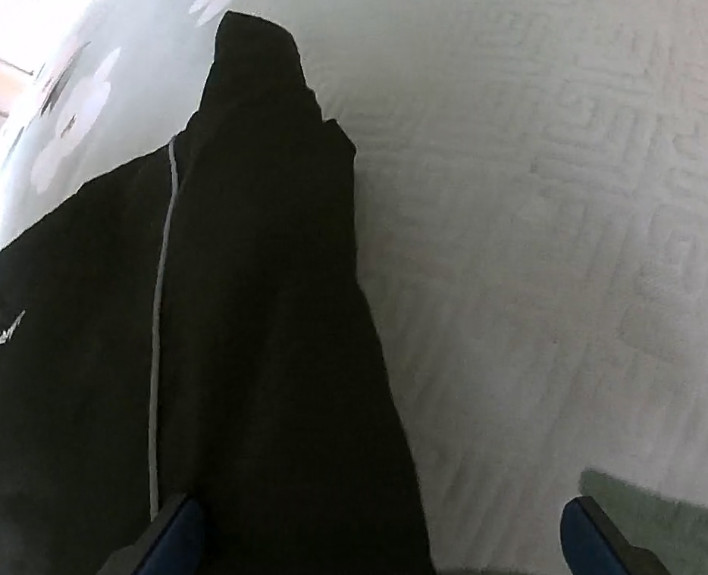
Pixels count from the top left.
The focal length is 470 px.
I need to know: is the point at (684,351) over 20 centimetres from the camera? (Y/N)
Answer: N.
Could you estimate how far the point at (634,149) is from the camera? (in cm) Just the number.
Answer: 11
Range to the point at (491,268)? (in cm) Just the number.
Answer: 12
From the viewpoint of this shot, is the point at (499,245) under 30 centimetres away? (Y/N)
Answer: Y.
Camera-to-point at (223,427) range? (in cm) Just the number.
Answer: 11
